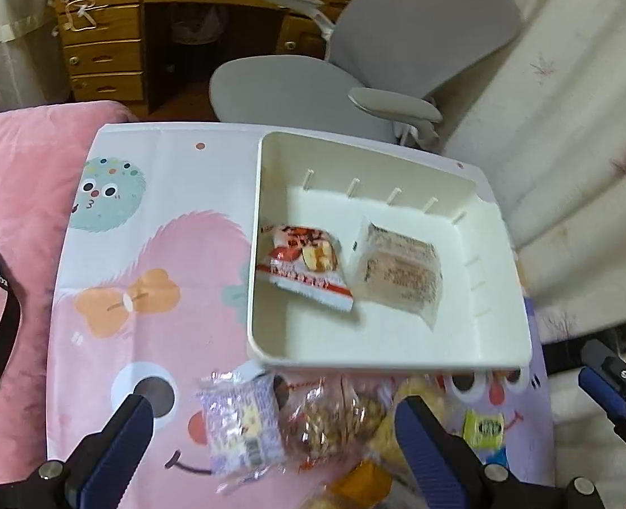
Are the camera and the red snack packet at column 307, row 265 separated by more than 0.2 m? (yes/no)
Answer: yes
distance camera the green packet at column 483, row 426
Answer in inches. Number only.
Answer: 13.6
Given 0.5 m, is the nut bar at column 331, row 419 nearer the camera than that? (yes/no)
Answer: yes
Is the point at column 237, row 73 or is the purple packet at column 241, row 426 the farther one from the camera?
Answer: point at column 237, row 73
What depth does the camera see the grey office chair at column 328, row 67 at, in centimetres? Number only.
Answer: 98.4
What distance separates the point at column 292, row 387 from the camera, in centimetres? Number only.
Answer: 32.7
